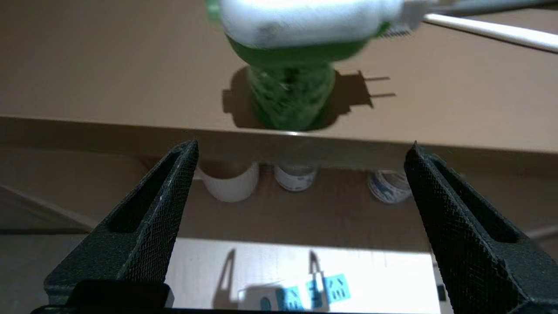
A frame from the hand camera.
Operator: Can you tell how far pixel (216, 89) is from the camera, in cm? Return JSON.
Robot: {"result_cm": 18.0}
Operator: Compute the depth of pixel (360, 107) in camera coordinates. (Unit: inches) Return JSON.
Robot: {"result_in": 6.9}
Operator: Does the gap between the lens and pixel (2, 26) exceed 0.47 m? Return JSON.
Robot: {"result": false}
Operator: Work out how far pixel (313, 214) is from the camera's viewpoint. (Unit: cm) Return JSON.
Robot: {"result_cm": 47.0}
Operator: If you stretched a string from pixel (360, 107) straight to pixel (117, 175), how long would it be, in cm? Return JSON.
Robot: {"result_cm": 35.9}
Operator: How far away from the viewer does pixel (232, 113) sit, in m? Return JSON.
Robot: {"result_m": 0.172}
